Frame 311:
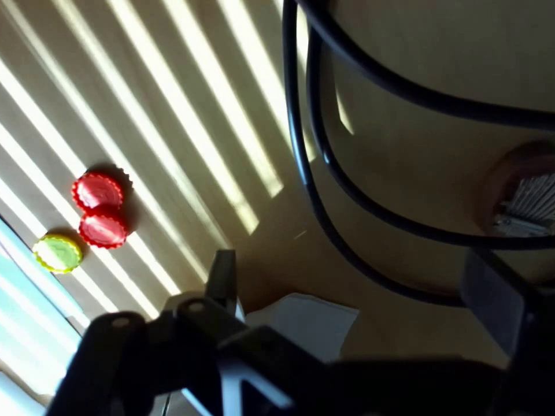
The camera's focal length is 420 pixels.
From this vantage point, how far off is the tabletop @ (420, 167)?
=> Looks like 27.7 centimeters.
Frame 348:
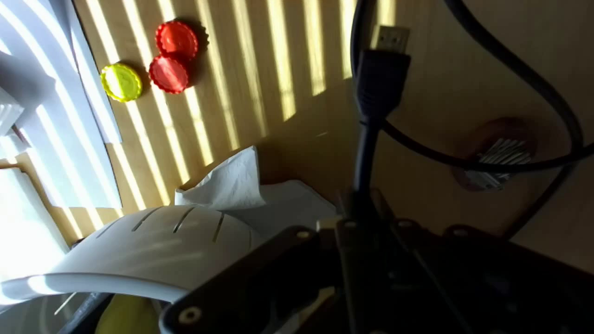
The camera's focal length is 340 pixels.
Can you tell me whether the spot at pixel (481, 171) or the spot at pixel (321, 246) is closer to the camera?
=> Should be the spot at pixel (321, 246).
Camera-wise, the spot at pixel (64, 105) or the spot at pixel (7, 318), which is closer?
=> The closer one is the spot at pixel (7, 318).
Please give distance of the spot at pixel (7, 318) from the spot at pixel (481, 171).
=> ~35.9 centimeters
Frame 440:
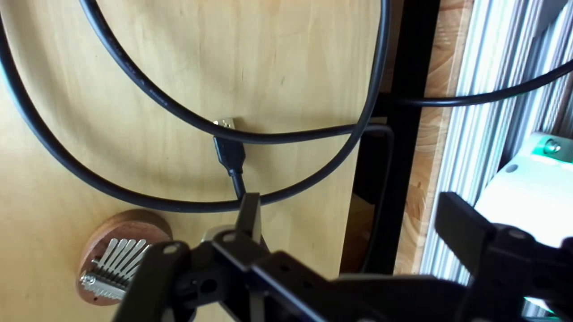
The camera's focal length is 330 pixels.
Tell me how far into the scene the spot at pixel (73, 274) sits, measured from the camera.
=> Depth: 22.5 centimeters.
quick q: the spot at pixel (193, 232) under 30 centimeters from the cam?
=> Yes
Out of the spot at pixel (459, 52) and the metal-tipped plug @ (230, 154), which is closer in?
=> Closer: the metal-tipped plug @ (230, 154)
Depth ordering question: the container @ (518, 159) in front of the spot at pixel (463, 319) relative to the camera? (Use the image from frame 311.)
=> Yes
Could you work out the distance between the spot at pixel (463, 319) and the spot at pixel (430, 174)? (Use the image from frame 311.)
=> Just about 14.1 centimeters.
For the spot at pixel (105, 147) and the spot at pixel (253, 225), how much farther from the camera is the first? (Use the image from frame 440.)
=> It's 8.2 centimeters farther away.
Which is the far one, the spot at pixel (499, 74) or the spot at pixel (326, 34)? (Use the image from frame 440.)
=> The spot at pixel (499, 74) lies farther out.
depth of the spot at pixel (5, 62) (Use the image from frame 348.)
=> It's roughly 27.3 centimeters from the lens.
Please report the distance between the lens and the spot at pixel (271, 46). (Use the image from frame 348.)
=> Maybe 26.5 centimeters.
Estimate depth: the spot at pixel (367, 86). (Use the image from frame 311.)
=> It's about 24.9 centimeters away.
